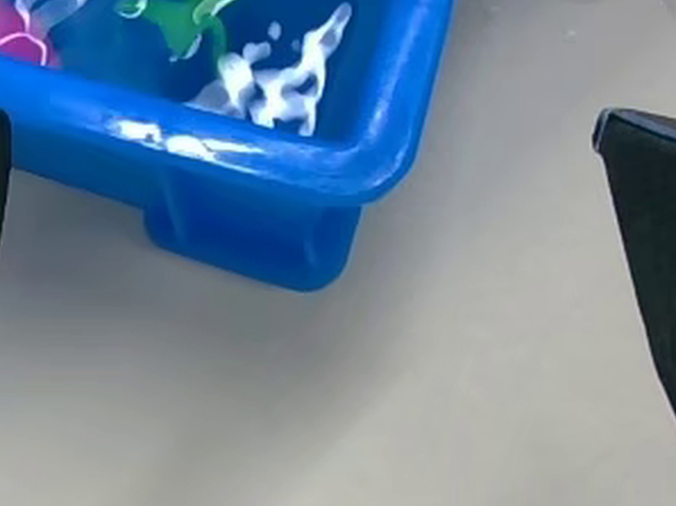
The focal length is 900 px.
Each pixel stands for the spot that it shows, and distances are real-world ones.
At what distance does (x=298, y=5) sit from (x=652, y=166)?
0.14 metres

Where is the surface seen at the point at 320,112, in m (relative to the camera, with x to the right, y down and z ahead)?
(-0.004, -0.033, 0.207)

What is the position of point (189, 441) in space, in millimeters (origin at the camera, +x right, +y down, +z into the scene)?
(-33, 41, 198)

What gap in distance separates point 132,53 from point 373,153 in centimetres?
8.4

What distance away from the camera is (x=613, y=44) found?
236 mm

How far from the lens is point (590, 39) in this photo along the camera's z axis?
235 mm

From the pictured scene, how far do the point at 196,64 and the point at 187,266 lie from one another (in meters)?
0.05

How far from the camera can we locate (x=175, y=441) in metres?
0.20

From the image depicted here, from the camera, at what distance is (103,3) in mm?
201

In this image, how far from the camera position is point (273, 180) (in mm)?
139

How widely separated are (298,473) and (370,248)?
0.172 ft

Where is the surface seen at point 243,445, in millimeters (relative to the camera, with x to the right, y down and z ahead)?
(-21, 42, 200)

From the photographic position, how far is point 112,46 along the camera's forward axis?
0.652 feet

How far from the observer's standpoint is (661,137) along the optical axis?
0.09 meters

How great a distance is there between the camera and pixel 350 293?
8.20 inches

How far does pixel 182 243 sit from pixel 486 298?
0.233 ft

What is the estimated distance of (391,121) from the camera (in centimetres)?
14.2
